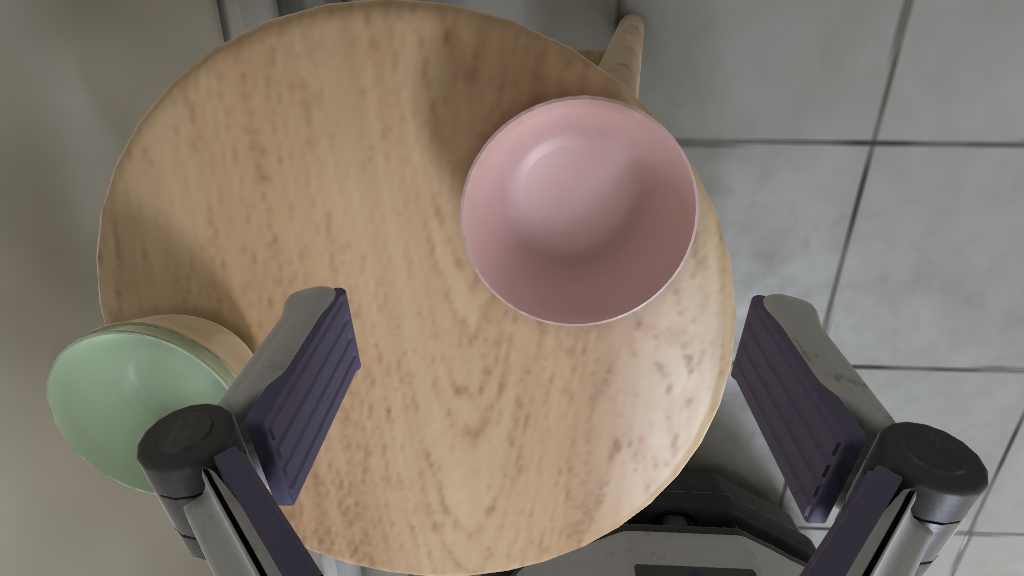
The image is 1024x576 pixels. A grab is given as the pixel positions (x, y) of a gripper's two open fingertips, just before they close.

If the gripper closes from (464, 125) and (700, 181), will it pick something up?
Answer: Yes

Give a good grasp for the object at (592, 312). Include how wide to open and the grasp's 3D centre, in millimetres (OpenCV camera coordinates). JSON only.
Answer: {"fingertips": [[453, 195], [689, 145]], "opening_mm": 90, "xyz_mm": [21, -44, 204]}

